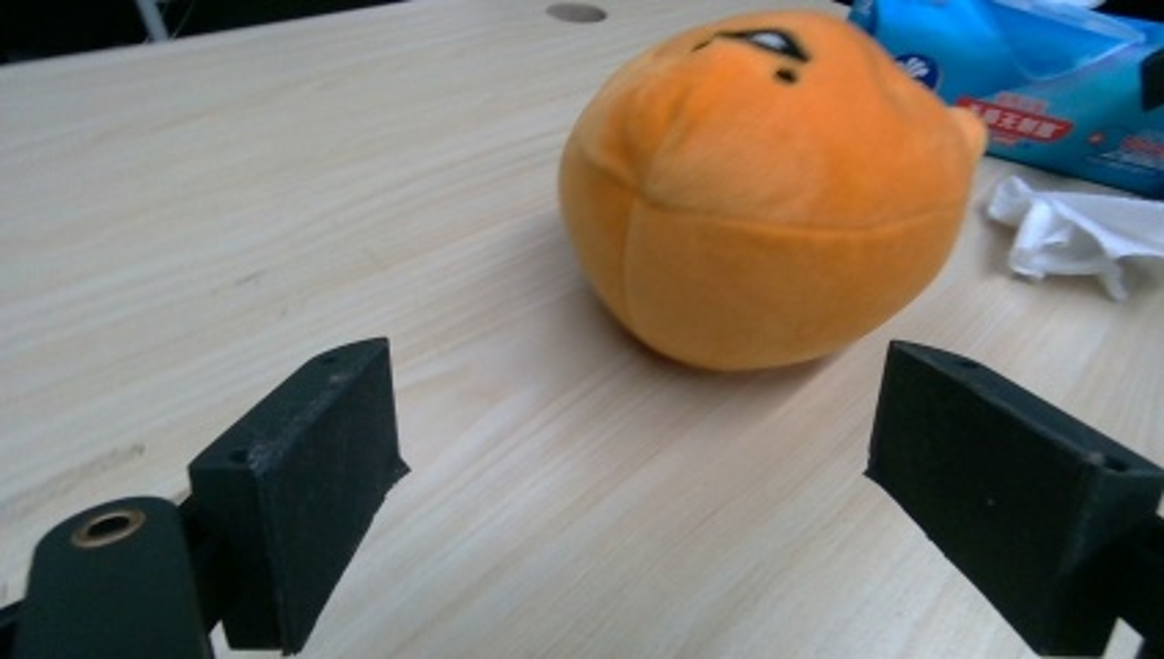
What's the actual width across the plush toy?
109 mm
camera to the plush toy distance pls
145 mm
